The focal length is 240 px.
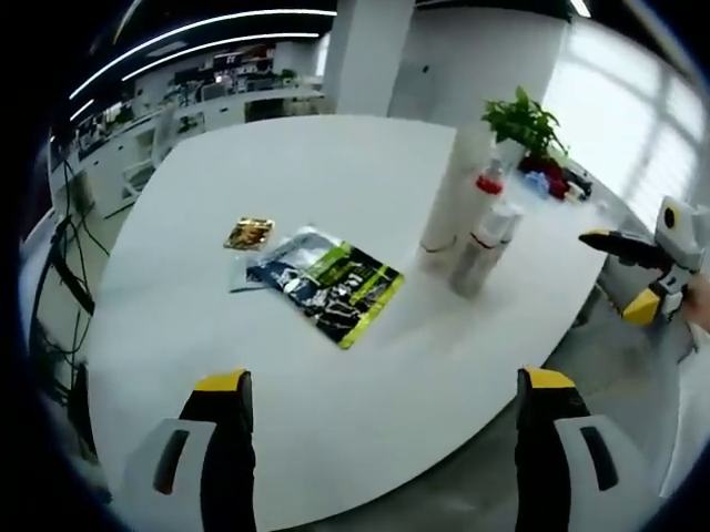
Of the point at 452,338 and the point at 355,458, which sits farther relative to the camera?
the point at 452,338

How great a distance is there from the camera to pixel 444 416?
0.181 m

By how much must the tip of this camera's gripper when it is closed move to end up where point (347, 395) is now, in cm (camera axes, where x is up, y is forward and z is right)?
(-5.5, 6.0, -2.4)

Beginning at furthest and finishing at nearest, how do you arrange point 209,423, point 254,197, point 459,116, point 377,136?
point 459,116
point 377,136
point 254,197
point 209,423

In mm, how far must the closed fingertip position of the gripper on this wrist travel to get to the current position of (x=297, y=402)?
100

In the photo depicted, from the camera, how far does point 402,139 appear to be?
2.436 feet

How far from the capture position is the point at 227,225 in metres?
0.299

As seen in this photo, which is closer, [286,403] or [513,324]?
[286,403]

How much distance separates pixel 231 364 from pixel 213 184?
388 mm

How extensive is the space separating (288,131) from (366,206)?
21.35 inches

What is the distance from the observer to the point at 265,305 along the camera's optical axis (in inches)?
8.95

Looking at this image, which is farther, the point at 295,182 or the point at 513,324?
the point at 295,182

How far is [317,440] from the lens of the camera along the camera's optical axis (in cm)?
15.1

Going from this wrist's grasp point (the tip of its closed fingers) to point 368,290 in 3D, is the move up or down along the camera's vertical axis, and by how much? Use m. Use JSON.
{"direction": "up", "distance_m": 0.031}

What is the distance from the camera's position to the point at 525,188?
68.1cm

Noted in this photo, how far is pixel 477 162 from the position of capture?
20.6 centimetres

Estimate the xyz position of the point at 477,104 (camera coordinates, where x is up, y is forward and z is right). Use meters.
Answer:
(1.909, 1.977, 1.123)

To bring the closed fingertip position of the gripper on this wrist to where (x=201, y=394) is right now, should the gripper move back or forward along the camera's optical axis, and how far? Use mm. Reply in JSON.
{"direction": "back", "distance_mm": 61}

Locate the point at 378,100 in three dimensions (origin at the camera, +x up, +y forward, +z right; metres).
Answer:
(2.145, 2.338, 0.006)

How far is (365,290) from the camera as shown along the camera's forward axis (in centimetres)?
26.2

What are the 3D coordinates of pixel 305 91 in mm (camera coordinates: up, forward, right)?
(1990, 1906, -796)

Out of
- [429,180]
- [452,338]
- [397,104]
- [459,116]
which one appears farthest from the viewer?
[397,104]

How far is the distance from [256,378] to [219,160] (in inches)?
22.42

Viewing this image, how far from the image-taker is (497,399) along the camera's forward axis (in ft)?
0.643

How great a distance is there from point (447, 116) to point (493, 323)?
2996 millimetres

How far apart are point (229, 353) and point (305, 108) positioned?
11.670 ft

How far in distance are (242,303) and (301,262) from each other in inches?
3.43
